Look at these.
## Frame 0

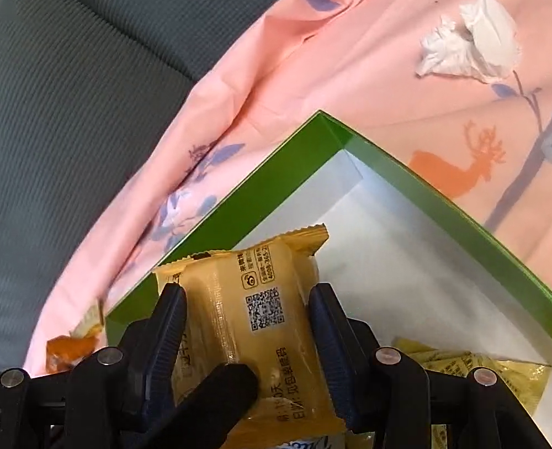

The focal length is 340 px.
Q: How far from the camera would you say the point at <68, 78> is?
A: 33.4 cm
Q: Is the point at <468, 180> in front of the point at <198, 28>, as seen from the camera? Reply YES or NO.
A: YES
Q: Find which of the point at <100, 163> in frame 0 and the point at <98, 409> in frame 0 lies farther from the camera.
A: The point at <100, 163> in frame 0
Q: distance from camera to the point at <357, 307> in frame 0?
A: 19.9 cm
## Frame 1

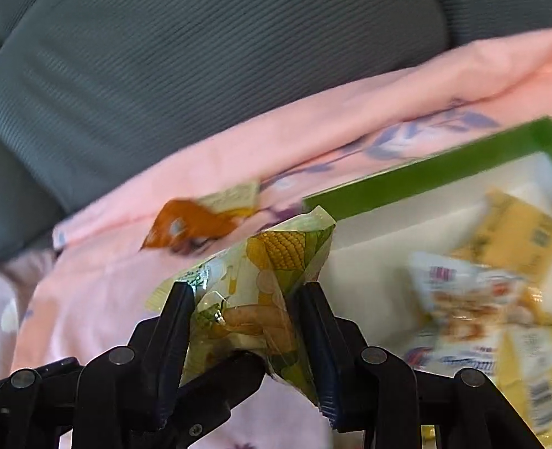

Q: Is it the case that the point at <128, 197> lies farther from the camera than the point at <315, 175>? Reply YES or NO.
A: YES
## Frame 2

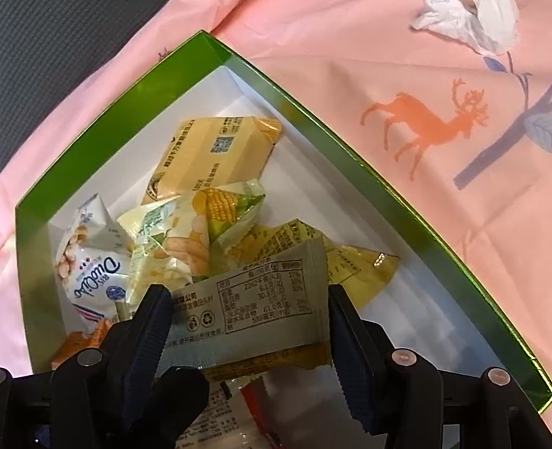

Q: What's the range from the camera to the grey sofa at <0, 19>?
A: 23.3 cm
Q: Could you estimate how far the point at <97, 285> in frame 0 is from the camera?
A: 38.8 cm
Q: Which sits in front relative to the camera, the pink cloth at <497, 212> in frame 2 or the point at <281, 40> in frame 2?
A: The pink cloth at <497, 212> in frame 2
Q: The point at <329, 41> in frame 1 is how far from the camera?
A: 32.7 cm
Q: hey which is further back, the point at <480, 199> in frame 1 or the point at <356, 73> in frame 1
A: The point at <356, 73> in frame 1
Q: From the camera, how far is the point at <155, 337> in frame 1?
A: 8.8 cm
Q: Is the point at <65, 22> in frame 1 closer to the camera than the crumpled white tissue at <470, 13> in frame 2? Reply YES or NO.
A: NO
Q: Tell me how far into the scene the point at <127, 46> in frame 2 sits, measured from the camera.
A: 29.7 cm
